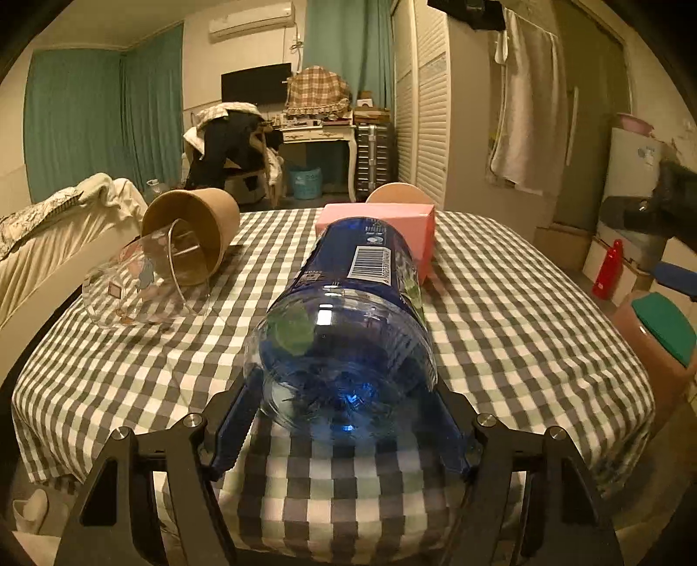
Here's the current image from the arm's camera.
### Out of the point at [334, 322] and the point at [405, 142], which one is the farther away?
The point at [405, 142].

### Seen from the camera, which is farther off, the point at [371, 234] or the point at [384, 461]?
The point at [371, 234].

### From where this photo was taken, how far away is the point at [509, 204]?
Around 110.1 centimetres.

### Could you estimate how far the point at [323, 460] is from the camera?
Around 9.9 centimetres.

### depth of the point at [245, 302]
Around 19.5 centimetres.

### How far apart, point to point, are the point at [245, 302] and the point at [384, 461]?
Around 14.9 centimetres.

